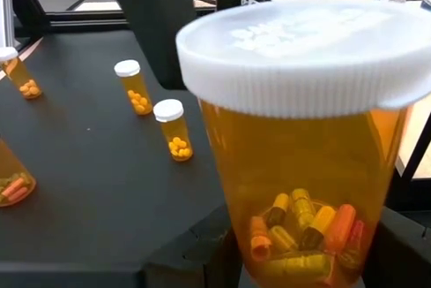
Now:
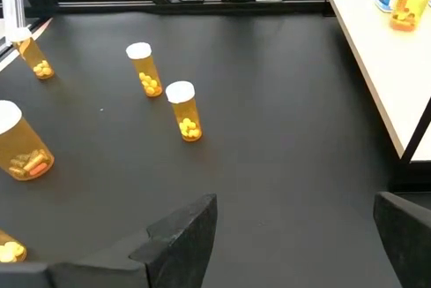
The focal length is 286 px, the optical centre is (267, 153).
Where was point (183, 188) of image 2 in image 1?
[172, 212]
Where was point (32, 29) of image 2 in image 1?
[21, 49]
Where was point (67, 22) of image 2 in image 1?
[59, 41]
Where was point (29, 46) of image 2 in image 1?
[16, 66]
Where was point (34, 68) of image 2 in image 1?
[21, 88]
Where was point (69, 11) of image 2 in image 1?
[61, 30]
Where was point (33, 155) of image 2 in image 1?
[12, 179]
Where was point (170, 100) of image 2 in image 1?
[158, 119]
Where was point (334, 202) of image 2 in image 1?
hidden
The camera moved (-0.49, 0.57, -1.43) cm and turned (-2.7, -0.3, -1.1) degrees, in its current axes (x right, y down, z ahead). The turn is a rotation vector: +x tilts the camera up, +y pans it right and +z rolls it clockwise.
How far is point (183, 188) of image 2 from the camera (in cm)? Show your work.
In image 1: (172, 212)
Lens distortion: small
Corrected for the turn = (172, 212) rotated by (2.7, 0.3, 1.1) degrees = (173, 196)
Shift in x = 173 − 183 = -10 px
Pixels from centre = 173 − 267 = -94 px
Depth = (focal length × move right − pixels from centre × move ahead) / shift = (286 × (-0.49) − (-94) × (-1.43)) / (-10) = (-140.14 − 134.42) / (-10) = -274.56 / (-10) = 27.5 cm
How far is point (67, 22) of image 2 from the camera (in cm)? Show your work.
In image 1: (59, 41)
Lens distortion: small
Corrected for the turn = (59, 41) rotated by (2.7, 0.3, 1.1) degrees = (59, 22)
Shift in x = 59 − 67 = -8 px, too small to triangulate
Estimated depth ≈ 51.2 cm
